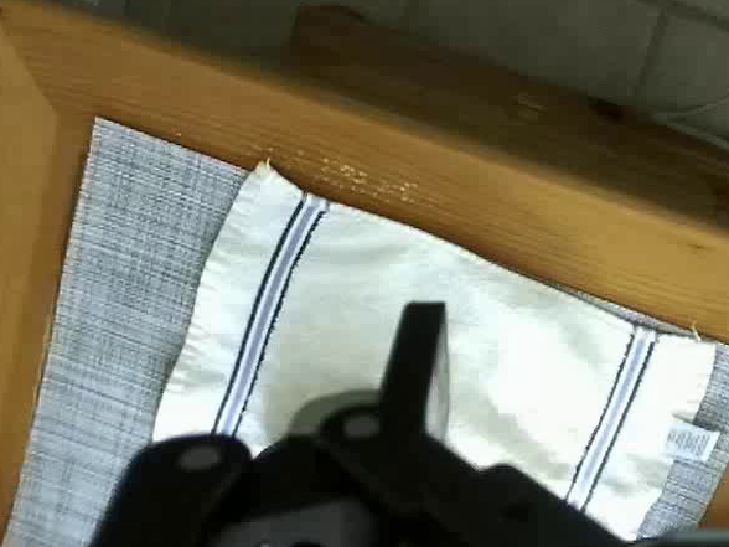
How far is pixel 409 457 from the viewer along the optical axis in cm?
11.1

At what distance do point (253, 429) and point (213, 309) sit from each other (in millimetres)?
86

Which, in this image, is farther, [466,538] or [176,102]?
[176,102]

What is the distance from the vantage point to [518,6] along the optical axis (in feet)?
3.73

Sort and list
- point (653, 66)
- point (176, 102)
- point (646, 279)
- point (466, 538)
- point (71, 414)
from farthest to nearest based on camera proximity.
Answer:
point (653, 66) > point (71, 414) > point (176, 102) > point (646, 279) > point (466, 538)

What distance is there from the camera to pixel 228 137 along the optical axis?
1.884 ft

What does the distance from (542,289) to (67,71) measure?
1.043 feet

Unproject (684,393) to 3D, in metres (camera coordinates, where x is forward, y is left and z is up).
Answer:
(0.546, -0.198, -0.076)

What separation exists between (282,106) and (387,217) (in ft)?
0.30

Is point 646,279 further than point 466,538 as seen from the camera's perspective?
Yes

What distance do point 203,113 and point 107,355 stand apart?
181mm

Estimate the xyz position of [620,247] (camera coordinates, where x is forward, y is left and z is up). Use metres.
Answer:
(0.533, -0.154, 0.015)

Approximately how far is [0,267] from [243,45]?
682mm

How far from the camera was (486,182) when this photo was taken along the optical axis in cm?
54.2

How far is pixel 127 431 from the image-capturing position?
0.66m

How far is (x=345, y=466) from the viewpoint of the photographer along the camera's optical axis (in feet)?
0.37

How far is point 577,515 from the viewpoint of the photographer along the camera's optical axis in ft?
0.30

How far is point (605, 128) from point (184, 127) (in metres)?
0.63

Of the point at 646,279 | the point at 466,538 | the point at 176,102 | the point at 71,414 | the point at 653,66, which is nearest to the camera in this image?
the point at 466,538

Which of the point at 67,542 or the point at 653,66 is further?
the point at 653,66

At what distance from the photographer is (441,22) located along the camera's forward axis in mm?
1170

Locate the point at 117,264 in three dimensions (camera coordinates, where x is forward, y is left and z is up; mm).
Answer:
(621, 155, 7)

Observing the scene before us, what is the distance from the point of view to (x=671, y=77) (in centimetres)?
111.3
